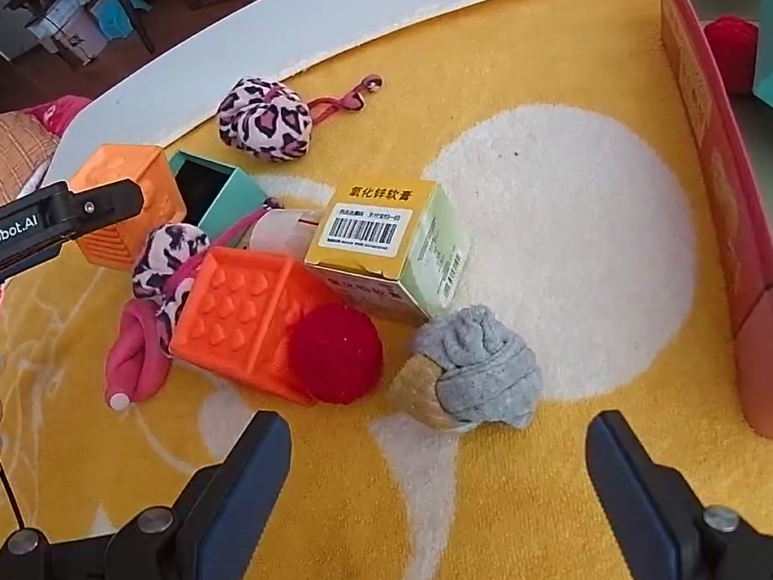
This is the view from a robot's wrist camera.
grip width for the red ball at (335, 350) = 38 millimetres
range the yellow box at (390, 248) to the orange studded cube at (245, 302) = 67 millimetres
